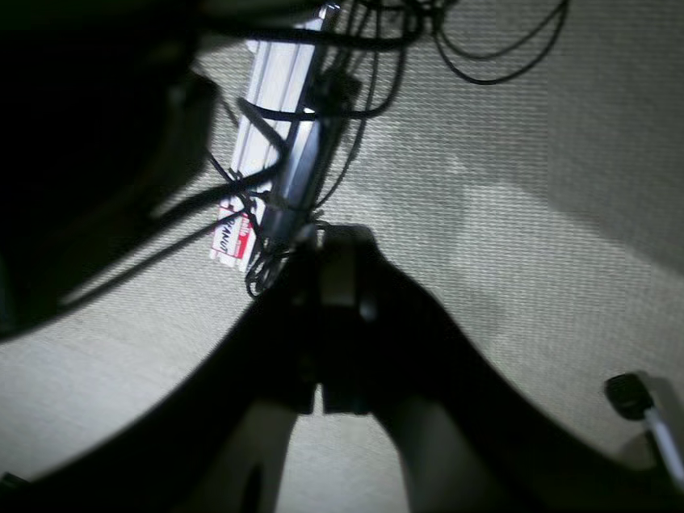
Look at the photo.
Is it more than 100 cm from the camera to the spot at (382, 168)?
no
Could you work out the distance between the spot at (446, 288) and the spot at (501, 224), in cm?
around 12.1 cm
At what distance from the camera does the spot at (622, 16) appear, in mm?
around 448 mm
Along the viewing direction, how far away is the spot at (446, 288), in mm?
around 642 mm
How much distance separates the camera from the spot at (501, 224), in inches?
around 22.9 in
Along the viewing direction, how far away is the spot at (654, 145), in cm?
around 50.1 cm
